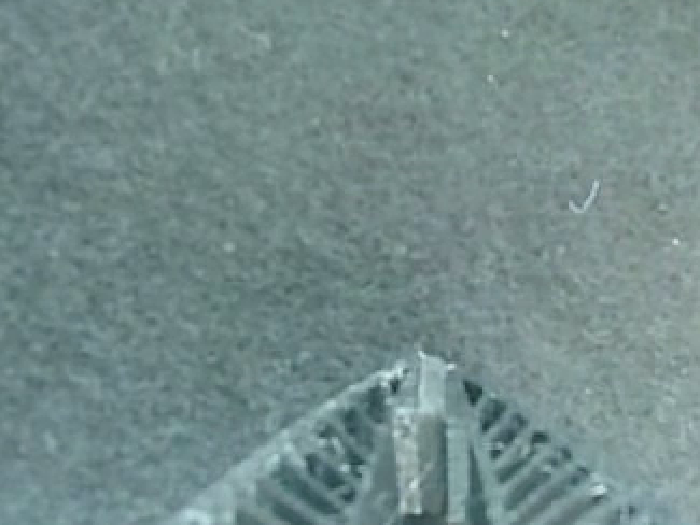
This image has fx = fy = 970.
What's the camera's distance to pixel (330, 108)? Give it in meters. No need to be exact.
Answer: 0.14 meters, roughly.
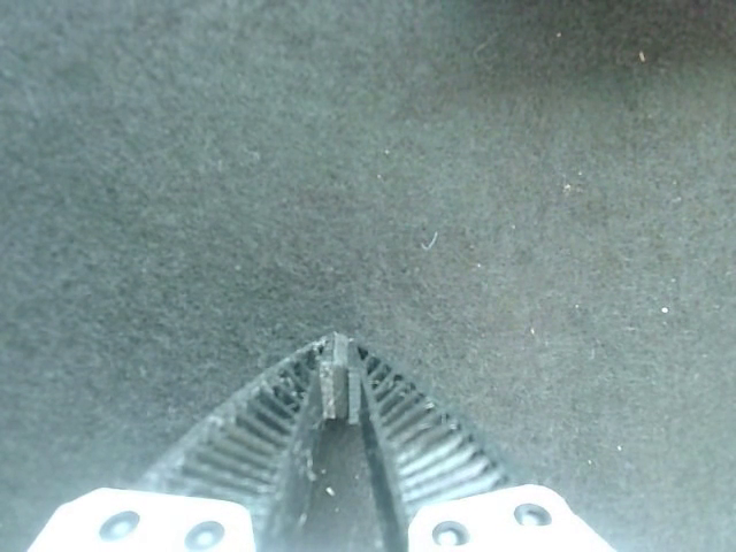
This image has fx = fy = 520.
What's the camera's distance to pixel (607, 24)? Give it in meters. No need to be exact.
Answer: 0.15 meters, roughly.
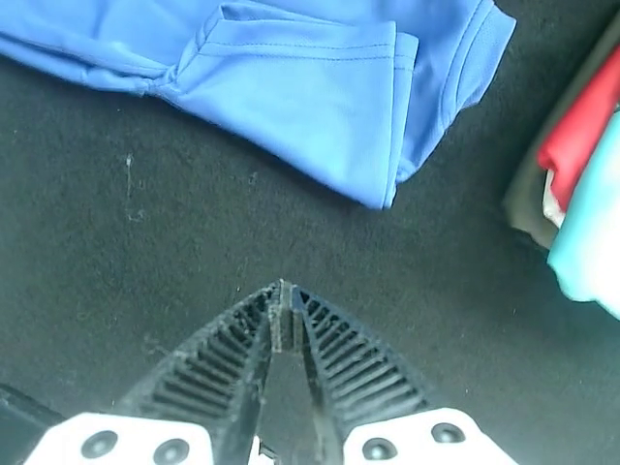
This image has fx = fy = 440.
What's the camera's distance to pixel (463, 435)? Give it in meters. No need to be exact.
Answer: 0.08 meters, roughly.
